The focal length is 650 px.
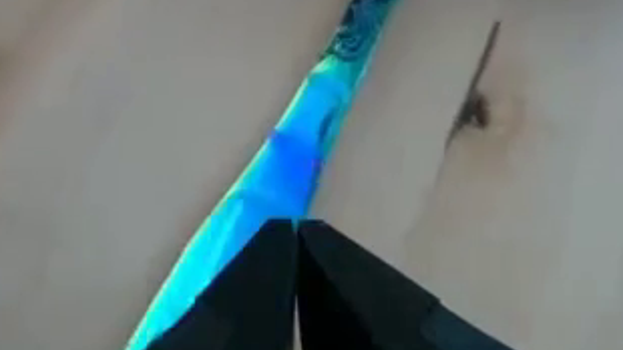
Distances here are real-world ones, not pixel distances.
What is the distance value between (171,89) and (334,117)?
0.038m

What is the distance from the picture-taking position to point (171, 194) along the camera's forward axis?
0.140 m

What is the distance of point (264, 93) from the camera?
0.498 feet

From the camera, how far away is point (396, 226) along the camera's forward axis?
0.149 meters

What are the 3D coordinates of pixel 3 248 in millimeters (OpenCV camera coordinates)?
(-64, 15, 129)

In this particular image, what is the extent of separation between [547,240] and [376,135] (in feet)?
0.144

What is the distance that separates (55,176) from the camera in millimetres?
136

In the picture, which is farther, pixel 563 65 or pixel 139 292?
pixel 563 65

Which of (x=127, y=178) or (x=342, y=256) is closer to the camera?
(x=342, y=256)

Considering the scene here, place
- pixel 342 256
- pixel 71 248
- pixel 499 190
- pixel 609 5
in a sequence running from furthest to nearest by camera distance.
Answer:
pixel 609 5 → pixel 499 190 → pixel 71 248 → pixel 342 256

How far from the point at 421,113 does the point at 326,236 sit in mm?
70

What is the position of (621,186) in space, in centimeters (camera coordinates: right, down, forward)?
(7.1, 0.2, 16.3)

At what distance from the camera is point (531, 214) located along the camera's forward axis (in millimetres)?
156

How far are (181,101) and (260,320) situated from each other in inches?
3.43

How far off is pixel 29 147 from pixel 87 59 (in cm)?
2.5

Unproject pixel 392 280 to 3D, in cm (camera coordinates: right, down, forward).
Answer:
(0.9, 1.3, 8.2)

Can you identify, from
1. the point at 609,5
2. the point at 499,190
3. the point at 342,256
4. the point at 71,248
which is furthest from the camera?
the point at 609,5

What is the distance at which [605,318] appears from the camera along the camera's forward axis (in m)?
0.152

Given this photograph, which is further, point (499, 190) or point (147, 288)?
point (499, 190)

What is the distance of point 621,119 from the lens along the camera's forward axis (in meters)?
0.168

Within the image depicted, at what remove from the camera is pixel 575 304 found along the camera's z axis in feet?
0.497

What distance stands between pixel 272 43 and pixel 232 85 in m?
0.015

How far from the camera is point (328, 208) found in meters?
0.147
